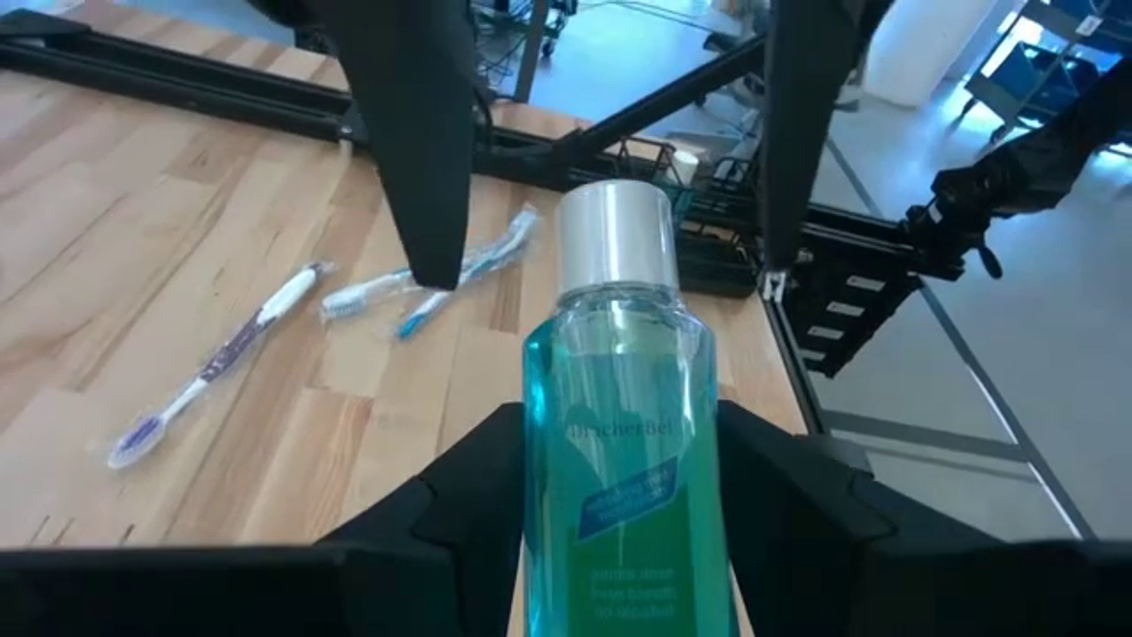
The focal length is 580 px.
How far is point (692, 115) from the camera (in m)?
2.926
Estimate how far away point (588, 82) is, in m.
2.904
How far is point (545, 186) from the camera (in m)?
0.594
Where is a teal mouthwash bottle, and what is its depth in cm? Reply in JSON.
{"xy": [618, 425], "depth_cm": 9.0}
